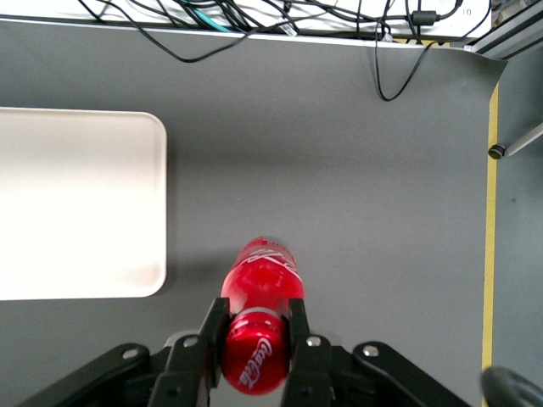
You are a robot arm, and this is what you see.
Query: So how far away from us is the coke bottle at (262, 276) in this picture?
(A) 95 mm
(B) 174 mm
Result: B
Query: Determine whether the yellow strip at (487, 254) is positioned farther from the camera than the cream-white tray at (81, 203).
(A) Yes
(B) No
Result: A
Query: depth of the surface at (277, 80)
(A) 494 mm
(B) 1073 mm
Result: A
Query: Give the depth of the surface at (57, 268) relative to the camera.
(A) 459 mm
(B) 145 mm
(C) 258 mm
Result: A
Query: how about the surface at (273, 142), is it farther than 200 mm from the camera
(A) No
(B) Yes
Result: B
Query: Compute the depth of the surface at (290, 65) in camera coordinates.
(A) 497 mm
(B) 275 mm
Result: A
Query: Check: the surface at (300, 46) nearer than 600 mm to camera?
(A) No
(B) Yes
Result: B
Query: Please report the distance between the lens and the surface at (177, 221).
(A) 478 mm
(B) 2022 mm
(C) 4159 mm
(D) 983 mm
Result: A
